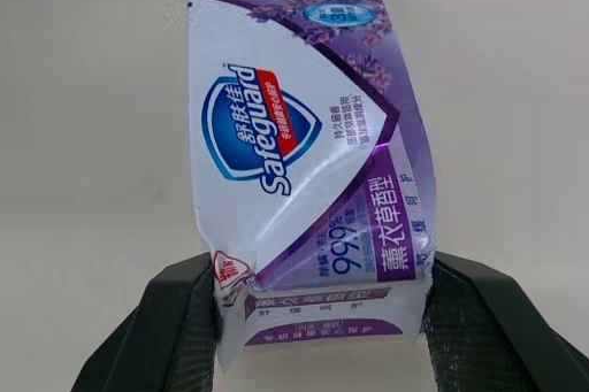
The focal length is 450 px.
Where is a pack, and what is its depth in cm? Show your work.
Position in the image: (313, 177)
Endpoints: (192, 174), (425, 136)
Span in the image = √((425 - 192)² + (174 - 136)²) = 236 px
True span ≈ 4.9 cm
Depth = focal length × true span / span in the image = 450 × 4.9 / 236 = 9.3 cm
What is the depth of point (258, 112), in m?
0.099
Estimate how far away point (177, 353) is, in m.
0.064
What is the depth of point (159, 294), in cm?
7.4
